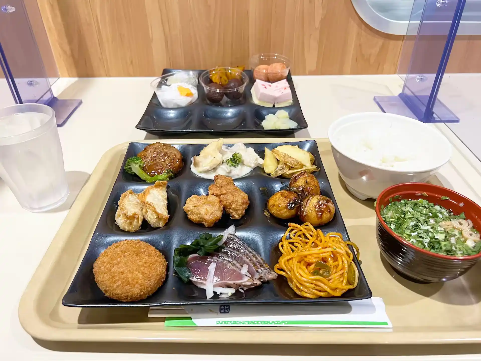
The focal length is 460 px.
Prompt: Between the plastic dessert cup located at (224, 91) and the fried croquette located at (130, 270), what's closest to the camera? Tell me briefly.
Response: The fried croquette is closer to the camera.

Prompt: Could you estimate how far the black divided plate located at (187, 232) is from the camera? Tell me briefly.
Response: Around 50.6 centimetres.

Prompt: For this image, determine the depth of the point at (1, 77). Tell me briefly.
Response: Its depth is about 69.3 centimetres.

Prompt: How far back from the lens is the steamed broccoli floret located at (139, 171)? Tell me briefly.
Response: About 57.8 centimetres from the camera.

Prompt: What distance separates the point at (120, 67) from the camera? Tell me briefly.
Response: 87.8 centimetres or so.

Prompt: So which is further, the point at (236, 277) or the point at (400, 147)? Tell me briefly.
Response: I think the point at (400, 147).

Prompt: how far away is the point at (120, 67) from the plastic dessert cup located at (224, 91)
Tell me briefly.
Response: approx 25.1 centimetres

